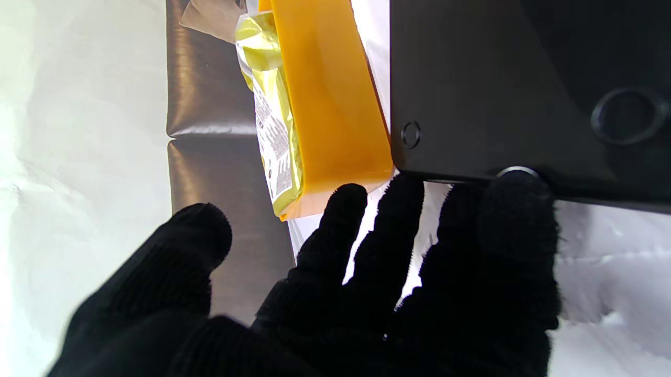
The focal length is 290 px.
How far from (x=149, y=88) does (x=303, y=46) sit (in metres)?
0.483

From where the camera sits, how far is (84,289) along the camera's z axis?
0.391 meters

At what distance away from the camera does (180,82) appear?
1.794 feet

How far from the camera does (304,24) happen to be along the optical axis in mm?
177

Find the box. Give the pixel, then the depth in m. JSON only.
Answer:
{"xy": [331, 104], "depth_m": 0.166}

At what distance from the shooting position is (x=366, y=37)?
18.4cm

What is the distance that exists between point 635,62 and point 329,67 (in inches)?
5.59

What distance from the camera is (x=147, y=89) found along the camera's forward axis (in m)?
0.519

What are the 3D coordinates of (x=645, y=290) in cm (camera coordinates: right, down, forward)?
(8.4, 2.6, 7.5)

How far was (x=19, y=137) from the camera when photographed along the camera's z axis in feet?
1.367

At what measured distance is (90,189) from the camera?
43.1 cm

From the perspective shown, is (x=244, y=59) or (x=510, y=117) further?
(x=244, y=59)

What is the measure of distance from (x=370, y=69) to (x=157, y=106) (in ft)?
1.579

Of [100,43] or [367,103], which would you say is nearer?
[367,103]

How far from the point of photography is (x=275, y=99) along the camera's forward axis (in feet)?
0.553

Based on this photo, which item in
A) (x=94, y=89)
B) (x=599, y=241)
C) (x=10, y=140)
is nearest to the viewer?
(x=599, y=241)

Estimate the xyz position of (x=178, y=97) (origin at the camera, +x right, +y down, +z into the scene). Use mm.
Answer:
(-289, -181, 535)

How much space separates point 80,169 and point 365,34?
483mm
